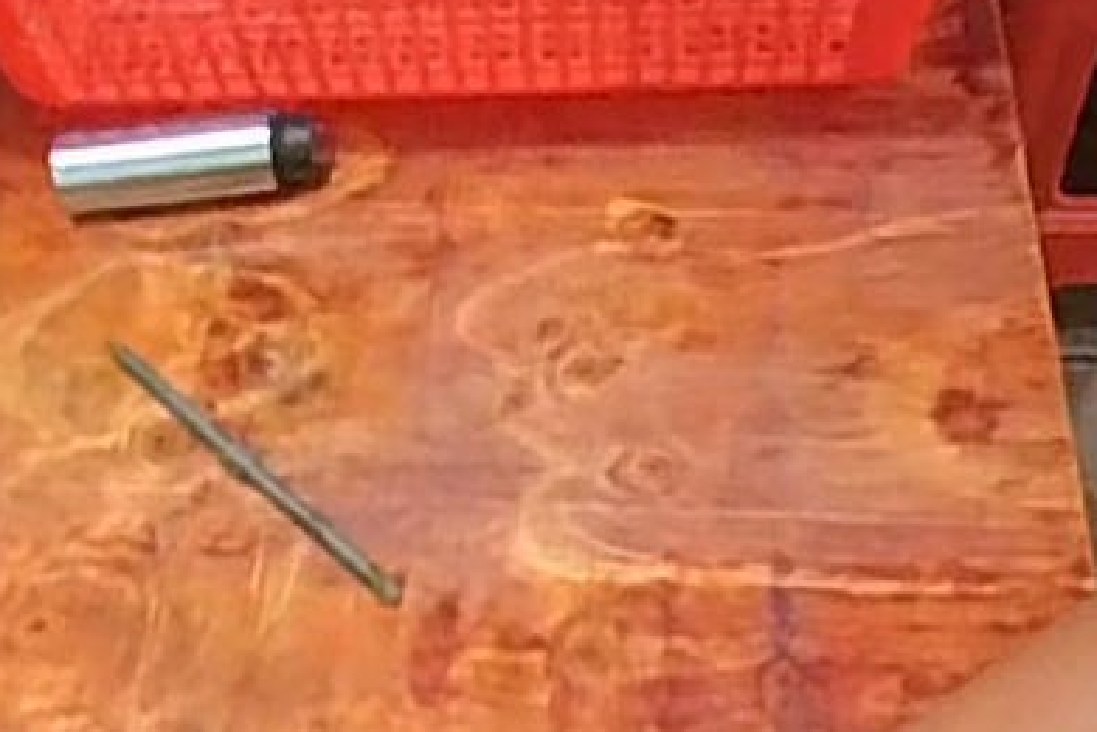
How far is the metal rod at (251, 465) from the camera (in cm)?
45.7
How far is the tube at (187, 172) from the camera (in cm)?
51.9
